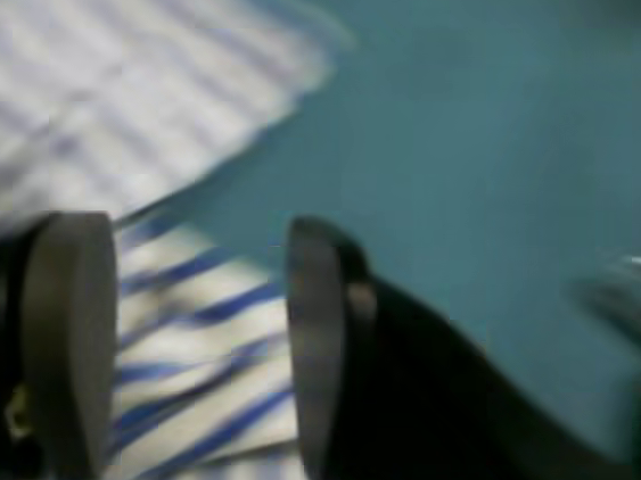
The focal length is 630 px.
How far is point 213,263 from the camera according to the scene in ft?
0.68

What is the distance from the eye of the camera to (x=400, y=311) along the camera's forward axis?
0.290 feet

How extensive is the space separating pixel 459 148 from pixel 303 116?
0.178 ft

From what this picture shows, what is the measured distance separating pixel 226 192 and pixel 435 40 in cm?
9.0

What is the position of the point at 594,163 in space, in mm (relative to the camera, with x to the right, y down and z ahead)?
(90, -25, 237)

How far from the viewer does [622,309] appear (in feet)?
0.76

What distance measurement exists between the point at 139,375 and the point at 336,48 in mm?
131

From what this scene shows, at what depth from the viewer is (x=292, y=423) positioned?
8.00 inches

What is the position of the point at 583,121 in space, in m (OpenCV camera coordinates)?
(0.087, -0.040, 0.239)

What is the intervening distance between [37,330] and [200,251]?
129 millimetres

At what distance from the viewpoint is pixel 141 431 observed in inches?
7.62

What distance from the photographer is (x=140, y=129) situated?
210mm

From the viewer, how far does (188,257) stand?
0.680ft

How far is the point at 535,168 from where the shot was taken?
0.23 metres

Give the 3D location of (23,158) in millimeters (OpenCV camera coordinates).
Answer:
(-102, -29, 203)

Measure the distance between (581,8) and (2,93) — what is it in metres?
0.20

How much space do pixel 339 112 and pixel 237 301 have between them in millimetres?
74

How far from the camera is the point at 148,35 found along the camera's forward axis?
0.21 metres
